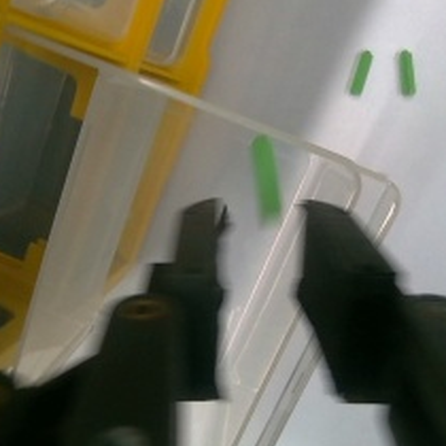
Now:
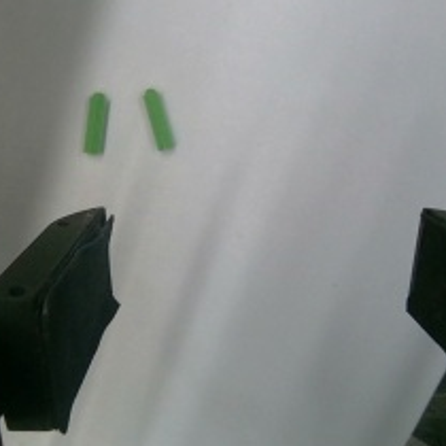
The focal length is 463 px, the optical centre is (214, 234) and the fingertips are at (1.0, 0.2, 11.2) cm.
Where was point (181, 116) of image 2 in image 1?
[422, 71]
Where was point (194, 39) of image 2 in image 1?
[443, 16]
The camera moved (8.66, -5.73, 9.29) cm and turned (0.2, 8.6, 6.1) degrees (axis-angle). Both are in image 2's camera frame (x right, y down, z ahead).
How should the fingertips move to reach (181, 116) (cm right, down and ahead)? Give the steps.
Match in image 1: (422, 71)
Lens distortion: small
Without the rotation = (422, 71) rotated by (-0.2, -8.6, -6.1) degrees = (326, 64)
Shift in x = 326 − 181 = 145 px
Pixels from centre = 326 − 214 = 112 px
Depth = (focal length × move right − pixels from centre × move ahead) / shift = (463 × 8.66 − 112 × 9.29) / 145 = (4009.58 − 1040.48) / 145 = 2969.1 / 145 = 20.5 cm
Right of the camera = (x − centre x) × depth / focal length = (181 − 214) × 20.5 / 463 = -1.5 cm
Down from the camera = (y − centre y) × depth / focal length = (116 − 234) × 20.5 / 463 = -5.2 cm
From the fingertips = (right, down, depth) − fingertips = (-1.5, -5.2, 20.5) − (1.0, 0.2, 11.2) = (-2.5, -5.4, 9.3) cm
Between the fingers? no
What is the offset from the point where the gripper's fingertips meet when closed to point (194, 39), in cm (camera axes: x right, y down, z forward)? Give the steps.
Match in image 1: (443, 16)
Lens distortion: small
Without the rotation = (443, 16) rotated by (-0.2, -8.6, -6.1) degrees = (339, 12)
Shift in x = 339 − 194 = 145 px
Pixels from centre = 339 − 214 = 125 px
Depth = (focal length × move right − pixels from centre × move ahead) / shift = (463 × 8.66 − 125 × 9.29) / 145 = (4009.58 − 1161.25) / 145 = 2848.33 / 145 = 19.6 cm
Right of the camera = (x − centre x) × depth / focal length = (194 − 214) × 19.6 / 463 = -0.8 cm
Down from the camera = (y − centre y) × depth / focal length = (39 − 234) × 19.6 / 463 = -8.3 cm
From the fingertips = (right, down, depth) − fingertips = (-0.8, -8.3, 19.6) − (1.0, 0.2, 11.2) = (-1.8, -8.5, 8.4) cm
Between the fingers? no
